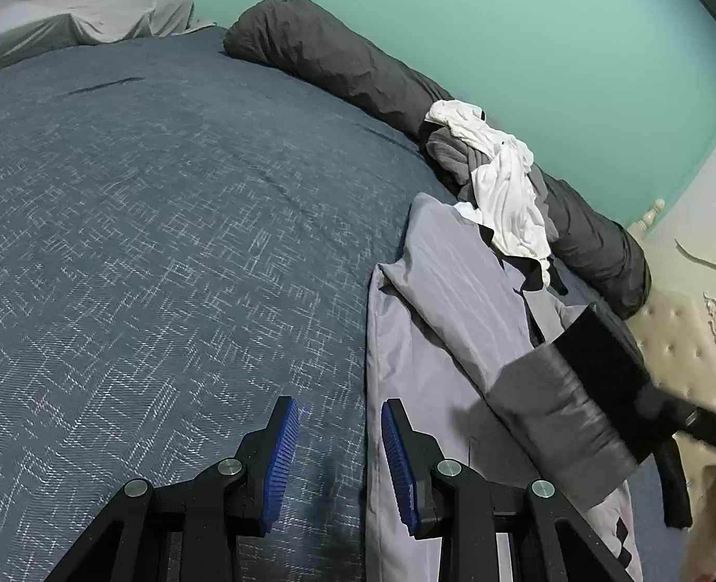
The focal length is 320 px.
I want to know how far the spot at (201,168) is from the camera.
I'd say 275 mm.
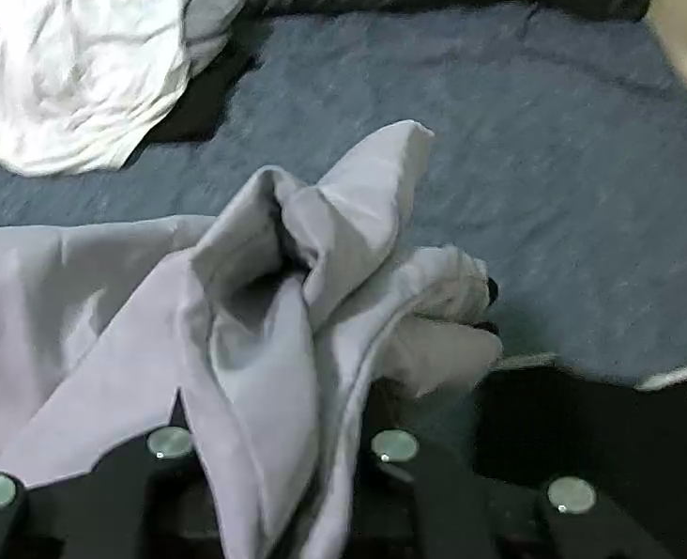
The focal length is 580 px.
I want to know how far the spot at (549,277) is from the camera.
I'd say 496 mm.
